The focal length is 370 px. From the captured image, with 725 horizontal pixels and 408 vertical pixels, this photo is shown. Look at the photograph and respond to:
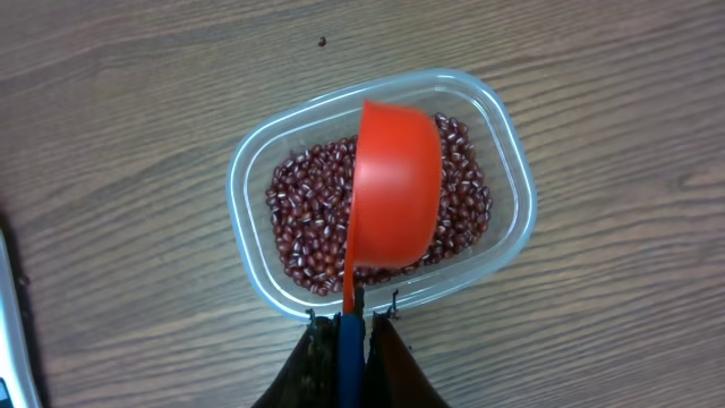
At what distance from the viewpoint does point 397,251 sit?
11.6 centimetres

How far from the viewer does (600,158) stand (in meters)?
0.269

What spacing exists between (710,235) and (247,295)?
1.097 feet

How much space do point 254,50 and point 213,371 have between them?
0.238 meters

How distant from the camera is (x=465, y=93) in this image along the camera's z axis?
0.677 ft

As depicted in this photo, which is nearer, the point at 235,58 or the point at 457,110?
the point at 457,110

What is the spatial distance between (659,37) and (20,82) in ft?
1.621

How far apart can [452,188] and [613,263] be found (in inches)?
5.46

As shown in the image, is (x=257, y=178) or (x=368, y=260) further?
(x=257, y=178)

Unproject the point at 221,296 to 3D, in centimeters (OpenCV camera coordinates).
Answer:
(-9.8, 6.7, 26.1)

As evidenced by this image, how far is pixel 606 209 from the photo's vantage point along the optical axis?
264mm

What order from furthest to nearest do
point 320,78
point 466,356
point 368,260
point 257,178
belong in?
point 320,78
point 466,356
point 257,178
point 368,260

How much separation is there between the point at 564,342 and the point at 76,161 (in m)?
0.380

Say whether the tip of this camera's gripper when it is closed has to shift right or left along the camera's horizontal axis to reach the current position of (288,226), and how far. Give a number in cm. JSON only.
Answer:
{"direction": "left", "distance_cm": 4.3}

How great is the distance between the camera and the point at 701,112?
272mm

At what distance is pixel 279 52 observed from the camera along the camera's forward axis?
0.282m

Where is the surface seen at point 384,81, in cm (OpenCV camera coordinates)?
(1.4, -6.6, 20.0)

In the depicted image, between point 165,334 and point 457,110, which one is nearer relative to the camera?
point 457,110

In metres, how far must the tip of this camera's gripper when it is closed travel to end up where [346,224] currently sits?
0.125

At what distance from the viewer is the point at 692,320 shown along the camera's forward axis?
255 mm

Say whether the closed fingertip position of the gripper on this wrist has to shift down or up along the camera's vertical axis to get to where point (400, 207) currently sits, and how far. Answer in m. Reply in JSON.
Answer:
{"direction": "up", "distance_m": 0.033}

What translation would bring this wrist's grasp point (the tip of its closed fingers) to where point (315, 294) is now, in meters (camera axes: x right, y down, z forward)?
(-0.025, 0.017, 0.114)

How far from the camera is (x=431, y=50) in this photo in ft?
0.920

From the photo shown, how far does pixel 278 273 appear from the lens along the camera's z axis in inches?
8.07

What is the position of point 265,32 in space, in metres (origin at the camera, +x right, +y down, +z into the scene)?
(-0.073, -0.132, 0.284)

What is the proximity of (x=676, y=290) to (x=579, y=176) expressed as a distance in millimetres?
104

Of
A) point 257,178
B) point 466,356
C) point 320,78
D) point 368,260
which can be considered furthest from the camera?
point 320,78
